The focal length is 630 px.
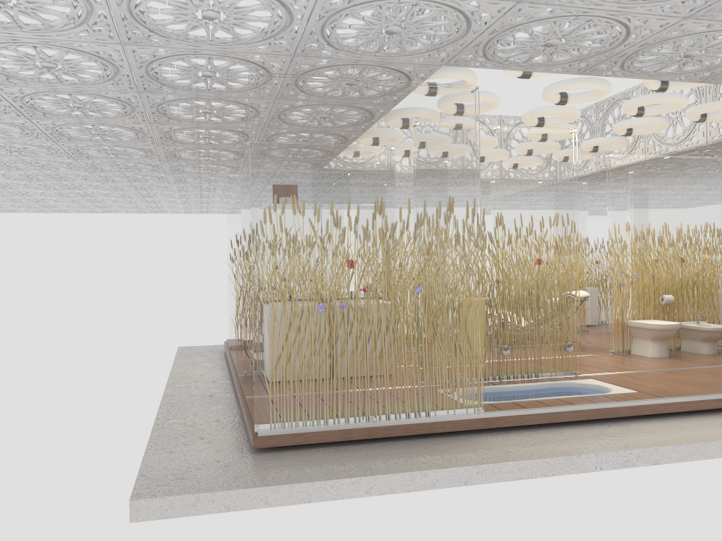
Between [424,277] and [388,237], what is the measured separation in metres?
0.43

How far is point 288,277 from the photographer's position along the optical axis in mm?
4578

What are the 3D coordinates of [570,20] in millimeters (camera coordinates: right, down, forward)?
(1387, -1653, 4135)

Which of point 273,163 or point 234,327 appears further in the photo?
point 234,327

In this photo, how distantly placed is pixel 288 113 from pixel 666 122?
5.95 metres

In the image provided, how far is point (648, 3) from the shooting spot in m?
3.88

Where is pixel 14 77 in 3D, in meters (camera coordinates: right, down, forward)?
(-2.84, -1.59, 5.12)

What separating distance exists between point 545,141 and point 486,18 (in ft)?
8.72

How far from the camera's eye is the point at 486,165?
6325 millimetres

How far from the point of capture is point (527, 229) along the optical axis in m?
6.44

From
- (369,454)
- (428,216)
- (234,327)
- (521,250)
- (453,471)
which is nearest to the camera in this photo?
(453,471)

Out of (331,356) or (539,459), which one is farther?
(331,356)

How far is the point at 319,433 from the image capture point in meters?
4.65

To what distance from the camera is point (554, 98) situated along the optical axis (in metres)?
6.95

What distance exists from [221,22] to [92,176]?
24.1ft

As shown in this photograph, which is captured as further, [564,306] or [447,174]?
[564,306]

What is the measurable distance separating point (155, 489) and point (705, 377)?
17.7ft

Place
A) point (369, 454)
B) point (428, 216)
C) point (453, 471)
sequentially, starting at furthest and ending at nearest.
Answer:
point (428, 216) > point (369, 454) > point (453, 471)

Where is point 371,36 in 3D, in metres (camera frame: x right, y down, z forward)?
(0.08, -1.63, 4.35)

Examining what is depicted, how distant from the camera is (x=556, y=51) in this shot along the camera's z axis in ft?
15.5

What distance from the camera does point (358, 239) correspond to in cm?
471

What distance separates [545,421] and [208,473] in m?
2.70

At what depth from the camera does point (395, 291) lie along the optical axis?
4.78 metres
